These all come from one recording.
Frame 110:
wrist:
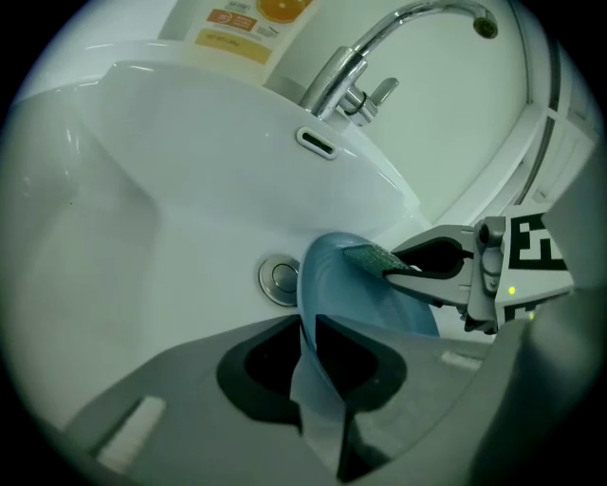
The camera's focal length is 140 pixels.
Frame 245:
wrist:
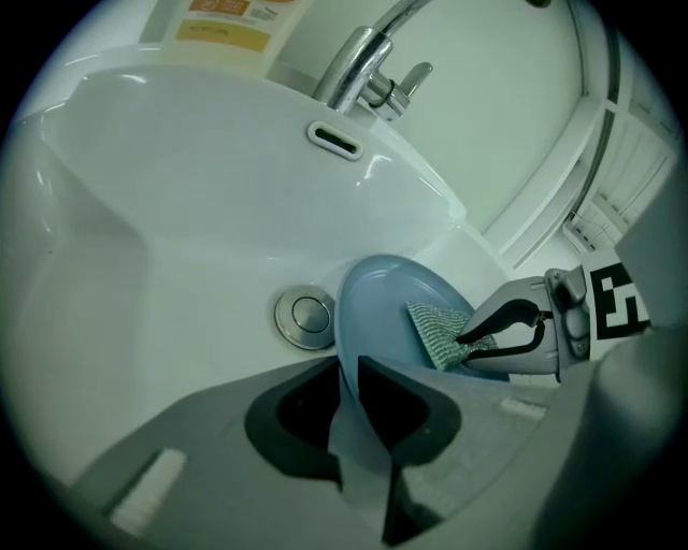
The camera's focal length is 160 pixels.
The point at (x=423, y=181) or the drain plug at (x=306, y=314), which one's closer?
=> drain plug at (x=306, y=314)
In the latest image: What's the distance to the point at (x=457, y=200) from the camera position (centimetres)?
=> 37.1
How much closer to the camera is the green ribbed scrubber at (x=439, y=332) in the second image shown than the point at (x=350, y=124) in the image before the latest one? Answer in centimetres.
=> 4.4
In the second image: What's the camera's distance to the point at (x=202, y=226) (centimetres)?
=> 10.3
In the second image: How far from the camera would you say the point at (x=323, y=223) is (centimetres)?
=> 15.8
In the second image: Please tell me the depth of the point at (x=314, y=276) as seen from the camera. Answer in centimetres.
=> 16.2
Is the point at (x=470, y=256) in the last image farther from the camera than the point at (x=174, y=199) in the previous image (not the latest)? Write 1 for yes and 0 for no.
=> 1
